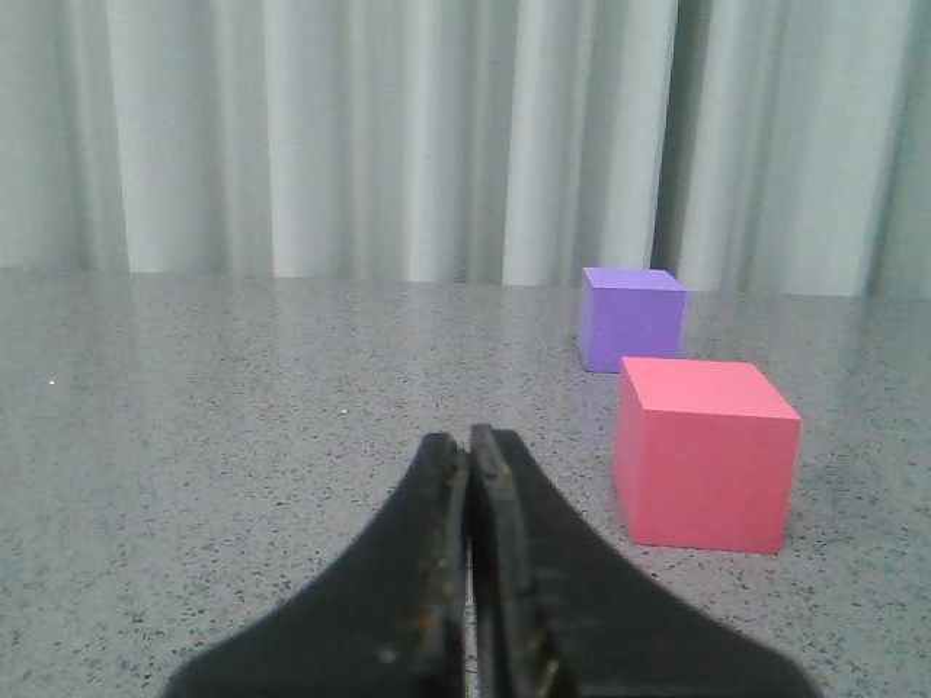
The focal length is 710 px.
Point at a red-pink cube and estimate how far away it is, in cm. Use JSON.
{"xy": [706, 444], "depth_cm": 28.1}
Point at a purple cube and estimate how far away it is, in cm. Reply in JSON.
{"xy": [632, 309], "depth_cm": 47.1}
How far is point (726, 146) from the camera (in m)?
0.678
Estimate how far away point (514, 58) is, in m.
0.671
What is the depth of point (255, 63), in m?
0.677
